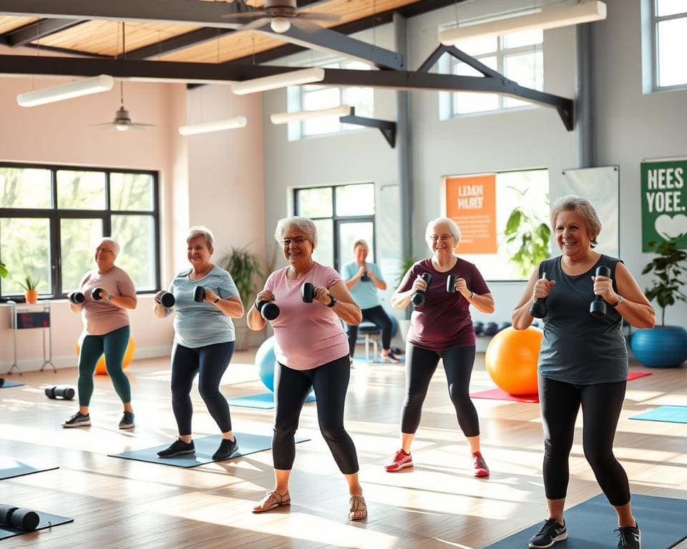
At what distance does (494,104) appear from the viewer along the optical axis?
10258mm

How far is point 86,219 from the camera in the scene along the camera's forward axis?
1074 centimetres

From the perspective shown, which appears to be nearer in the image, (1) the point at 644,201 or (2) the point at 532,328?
(2) the point at 532,328

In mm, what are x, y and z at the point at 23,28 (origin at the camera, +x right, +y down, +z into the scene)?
(-3536, -2728, 9672)

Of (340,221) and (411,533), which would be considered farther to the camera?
(340,221)

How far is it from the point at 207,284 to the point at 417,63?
666 cm

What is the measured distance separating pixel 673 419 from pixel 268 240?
7.43 meters

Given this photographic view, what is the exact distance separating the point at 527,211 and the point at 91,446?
6.18 metres

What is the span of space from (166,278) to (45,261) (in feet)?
5.55

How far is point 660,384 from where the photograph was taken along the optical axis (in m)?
7.66

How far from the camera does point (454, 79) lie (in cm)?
838

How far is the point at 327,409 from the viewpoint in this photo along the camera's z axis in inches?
143

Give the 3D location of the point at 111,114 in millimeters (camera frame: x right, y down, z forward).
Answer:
(-2856, -1967, 10750)

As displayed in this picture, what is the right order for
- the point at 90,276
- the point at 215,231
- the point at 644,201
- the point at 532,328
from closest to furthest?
the point at 90,276 < the point at 532,328 < the point at 644,201 < the point at 215,231

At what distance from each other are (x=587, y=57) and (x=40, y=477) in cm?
710

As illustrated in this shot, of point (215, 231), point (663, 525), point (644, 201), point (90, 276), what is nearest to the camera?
point (663, 525)

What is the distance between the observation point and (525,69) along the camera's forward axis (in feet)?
32.7

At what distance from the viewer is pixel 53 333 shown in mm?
10242

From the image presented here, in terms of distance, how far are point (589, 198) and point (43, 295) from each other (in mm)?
6357

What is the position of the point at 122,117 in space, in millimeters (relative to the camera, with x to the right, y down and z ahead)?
(-2291, -1625, 9039)

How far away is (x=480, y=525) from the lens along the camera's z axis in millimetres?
3641

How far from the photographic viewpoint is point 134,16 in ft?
19.3
